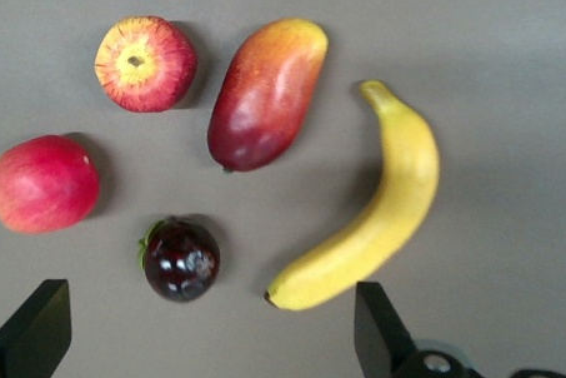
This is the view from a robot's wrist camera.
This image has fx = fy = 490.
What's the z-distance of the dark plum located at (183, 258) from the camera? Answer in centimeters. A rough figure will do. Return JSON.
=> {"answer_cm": 36}
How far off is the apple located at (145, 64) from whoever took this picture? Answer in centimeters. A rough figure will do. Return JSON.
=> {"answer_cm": 33}
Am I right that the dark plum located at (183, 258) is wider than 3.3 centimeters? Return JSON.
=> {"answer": true}
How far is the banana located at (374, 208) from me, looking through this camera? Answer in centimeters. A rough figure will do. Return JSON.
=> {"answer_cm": 36}
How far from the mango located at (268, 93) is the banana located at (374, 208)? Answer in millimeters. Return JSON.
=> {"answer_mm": 118}
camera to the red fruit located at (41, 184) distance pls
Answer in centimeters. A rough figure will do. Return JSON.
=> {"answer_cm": 35}
